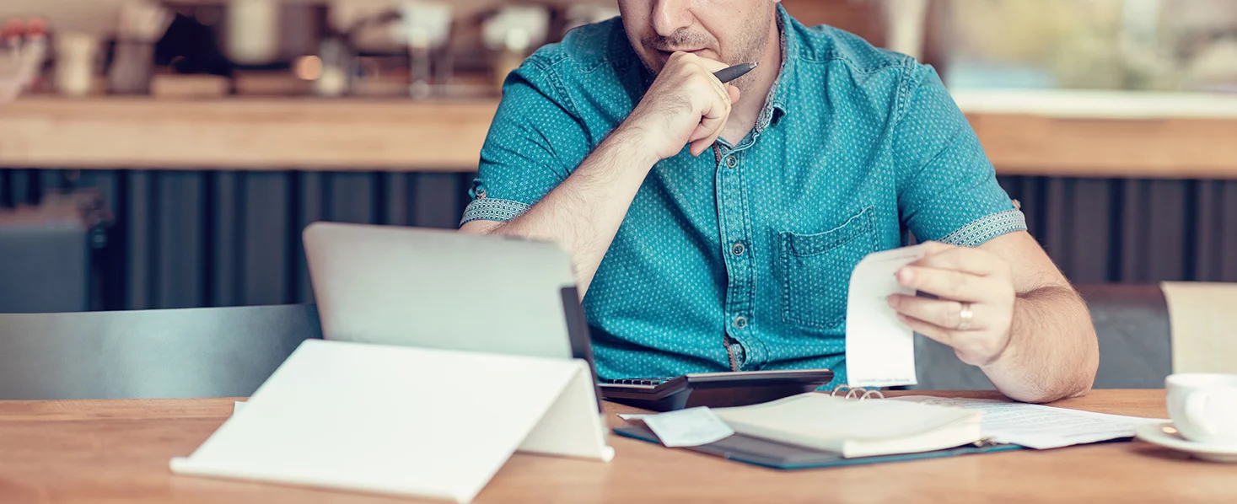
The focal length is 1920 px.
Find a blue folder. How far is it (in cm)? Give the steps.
Pixel: (800, 455)
Edge pixels: (615, 432), (1019, 447)
Span in pixels = √((1019 - 615)² + (447 - 432)²) = 404 px
Actual span ≈ 30.1 cm
Distance from the camera = focal length × actual span / span in pixels = 1920 × 30.1 / 404 = 143.0 cm
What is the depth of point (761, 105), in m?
2.127
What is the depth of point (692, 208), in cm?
205.6
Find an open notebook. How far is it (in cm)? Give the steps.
Pixel: (856, 425)
Edge pixels: (712, 410), (980, 432)
Span in pixels = √((980 - 712)² + (432 - 410)²) = 269 px
Actual span ≈ 20.6 cm
Distance from the camera = focal length × actual span / span in pixels = 1920 × 20.6 / 269 = 147.0 cm
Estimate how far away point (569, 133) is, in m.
2.103
